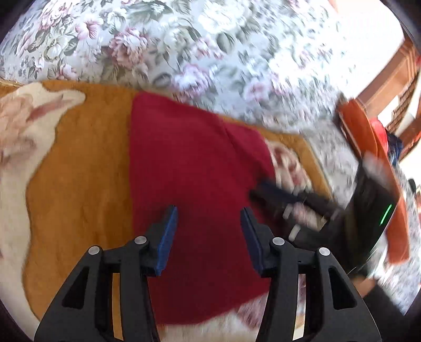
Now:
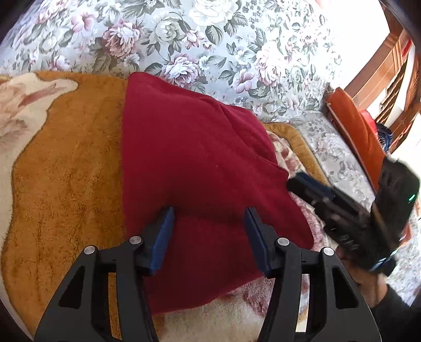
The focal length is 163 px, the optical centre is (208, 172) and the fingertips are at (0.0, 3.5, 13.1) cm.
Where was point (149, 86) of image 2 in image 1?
[155, 110]
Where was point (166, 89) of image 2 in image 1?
[174, 110]
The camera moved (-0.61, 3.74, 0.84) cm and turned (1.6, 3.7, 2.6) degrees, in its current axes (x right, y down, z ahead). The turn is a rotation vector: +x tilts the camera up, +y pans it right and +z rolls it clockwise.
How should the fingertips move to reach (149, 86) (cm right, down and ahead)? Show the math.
Same point in image 1: (155, 110)
Lens distortion: too large to triangulate
Depth ≈ 18.8 cm
Right of the camera ≈ -8.0 cm
Down from the camera ≈ -11.7 cm
From the fingertips = (right, down, depth) - fingertips = (-8.0, -11.7, 18.8) - (0.0, 3.5, 13.1) = (-8.0, -15.2, 5.7) cm
Between the fingers? no
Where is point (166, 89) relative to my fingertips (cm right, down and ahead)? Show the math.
Same point in image 1: (174, 110)
Lens distortion: too large to triangulate
Depth ≈ 19.9 cm
Right of the camera ≈ -5.8 cm
Down from the camera ≈ -11.7 cm
From the fingertips = (right, down, depth) - fingertips = (-5.8, -11.7, 19.9) - (0.0, 3.5, 13.1) = (-5.8, -15.2, 6.8) cm
Between the fingers? no
